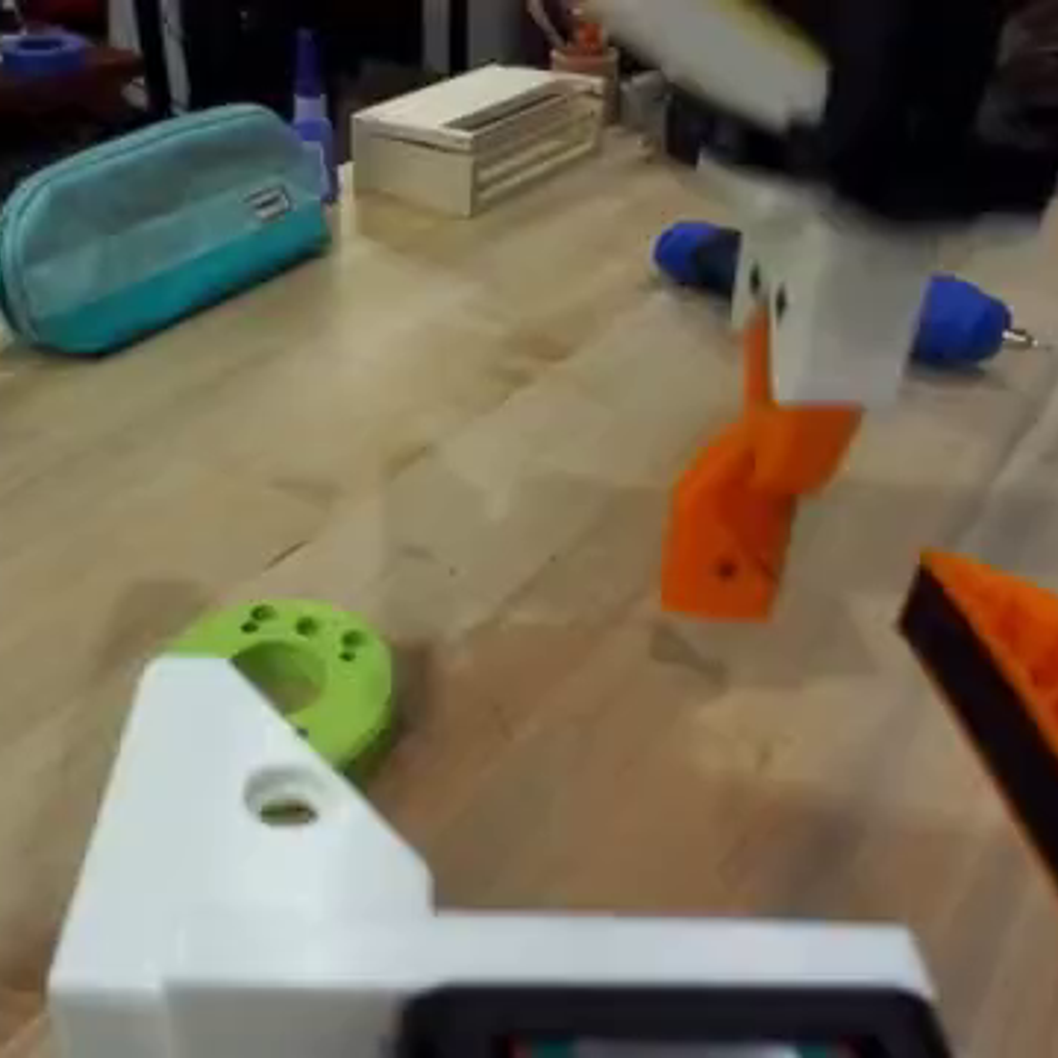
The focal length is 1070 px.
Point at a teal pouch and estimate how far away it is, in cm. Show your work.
Position in the image: (157, 221)
Endpoints: (109, 140), (190, 312)
Apparent size = sqrt((190 - 109)**2 + (312 - 140)**2) = 190 px
Real size ~ 10.5 cm
Distance = focal length * real size / apparent size = 1070 * 10.5 / 190 = 59.1 cm
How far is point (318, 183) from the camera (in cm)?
73.1
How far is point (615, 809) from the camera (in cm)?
36.0
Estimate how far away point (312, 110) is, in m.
0.76
